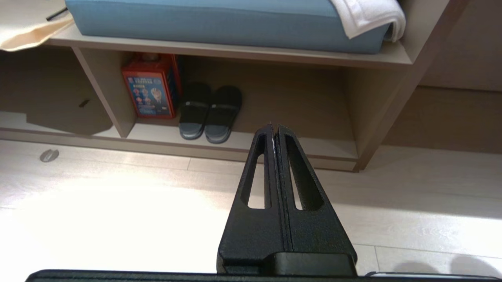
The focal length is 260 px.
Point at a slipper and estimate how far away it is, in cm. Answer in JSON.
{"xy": [227, 96], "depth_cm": 95.9}
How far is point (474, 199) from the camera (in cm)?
82.2
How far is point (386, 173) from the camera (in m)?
0.877
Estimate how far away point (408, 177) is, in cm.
86.9
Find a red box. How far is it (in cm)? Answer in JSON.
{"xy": [152, 79], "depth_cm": 80.3}
